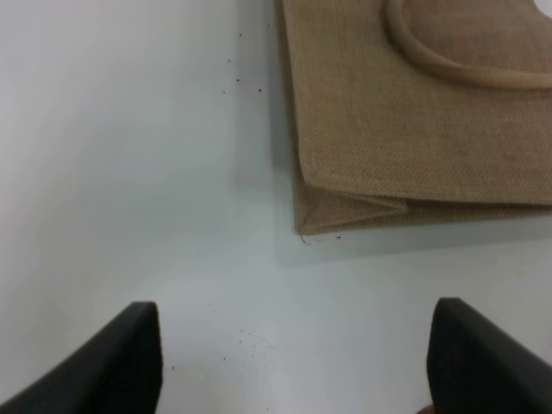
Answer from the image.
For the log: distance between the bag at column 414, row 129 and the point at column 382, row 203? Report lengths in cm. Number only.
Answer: 6.8
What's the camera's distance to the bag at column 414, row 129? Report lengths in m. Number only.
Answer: 0.403
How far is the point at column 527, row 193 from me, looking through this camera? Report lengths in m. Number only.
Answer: 0.373
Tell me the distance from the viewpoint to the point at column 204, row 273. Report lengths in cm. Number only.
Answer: 39.0
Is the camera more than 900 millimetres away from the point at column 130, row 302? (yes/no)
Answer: no
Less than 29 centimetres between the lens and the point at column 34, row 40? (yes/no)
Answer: no
